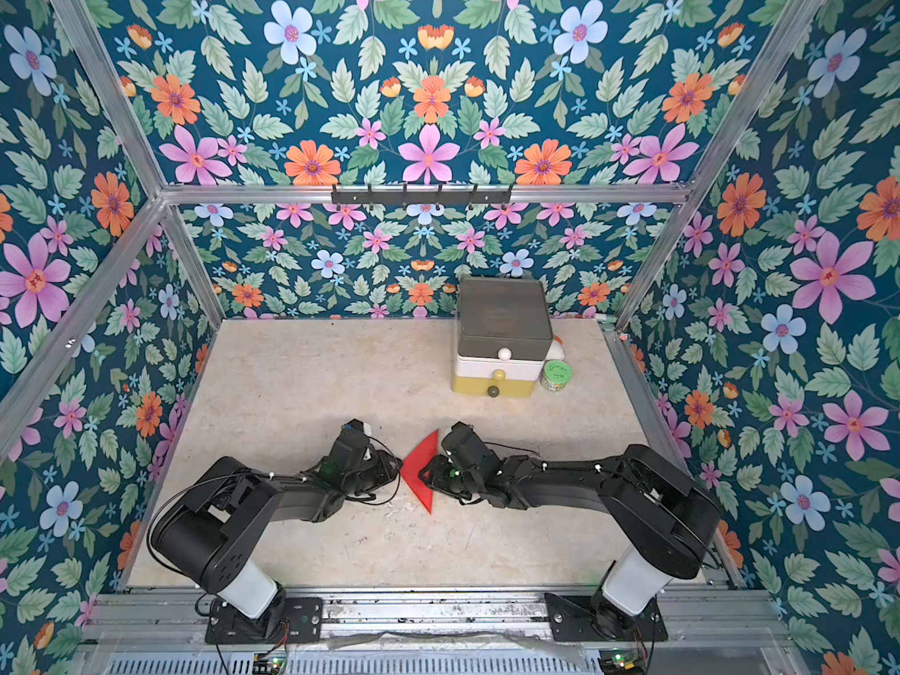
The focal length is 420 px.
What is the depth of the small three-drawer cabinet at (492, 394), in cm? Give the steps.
True span: about 20.6 cm
Edges: (450, 390), (533, 397)
Span in the image = sqrt((533 - 450)^2 + (397 - 390)^2) = 83 px
Distance = focal length * true span / span in the image = 420 * 20.6 / 83 = 104.2 cm
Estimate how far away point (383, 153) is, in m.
0.89
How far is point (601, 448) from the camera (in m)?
0.96
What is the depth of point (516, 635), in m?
0.74
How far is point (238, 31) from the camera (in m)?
0.73
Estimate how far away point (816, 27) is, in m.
0.69
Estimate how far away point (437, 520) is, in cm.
86.5
